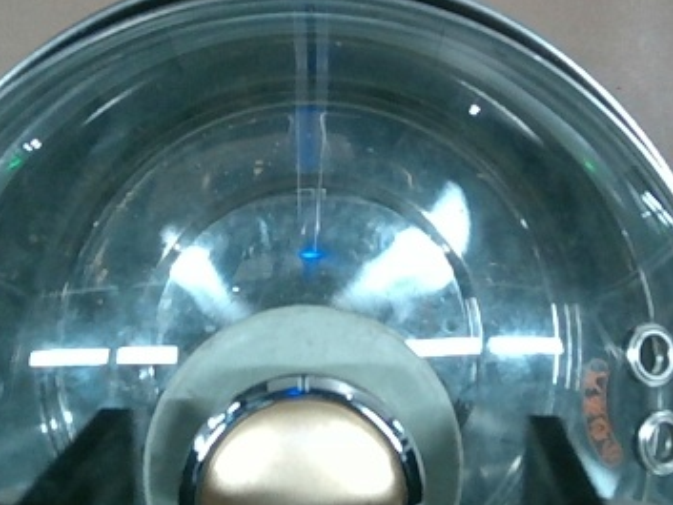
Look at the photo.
**Question:** What margin of depth does point <635, 6> have over point <271, 435>? Give it in inches. A rough figure will do. Write numbers in words.
**Answer:** eight inches

**Question:** Is the distance from the camera to the copper knob near <305, 500> greater than the distance to point <134, 168>? (Y/N)
**Answer:** N

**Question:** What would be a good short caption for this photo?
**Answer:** A clear pot lid with a shiny gold knob, seen from above under bright lights.

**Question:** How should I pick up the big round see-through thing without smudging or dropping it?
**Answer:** Grip it firmly by the knob in the middle and lift it straight up, keeping off the clear part.

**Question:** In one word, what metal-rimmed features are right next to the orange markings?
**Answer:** Holes

